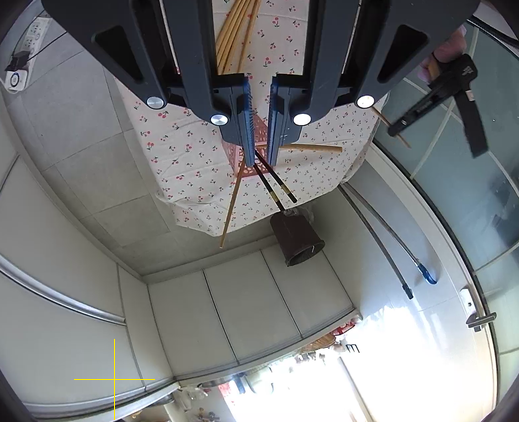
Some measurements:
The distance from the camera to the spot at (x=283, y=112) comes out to 0.073 meters.
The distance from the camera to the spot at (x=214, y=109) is 0.066 meters.
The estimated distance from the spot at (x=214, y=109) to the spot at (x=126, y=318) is 1.028 meters.
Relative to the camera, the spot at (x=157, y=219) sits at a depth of 0.871 meters.
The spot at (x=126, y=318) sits 0.708 meters from the camera.
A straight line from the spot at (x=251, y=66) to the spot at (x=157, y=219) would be 0.799 meters long.
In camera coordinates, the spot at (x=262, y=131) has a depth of 0.330 meters.
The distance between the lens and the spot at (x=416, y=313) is 0.647 meters.
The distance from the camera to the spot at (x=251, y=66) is 0.284 meters.
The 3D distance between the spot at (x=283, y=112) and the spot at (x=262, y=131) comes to 0.275 meters.
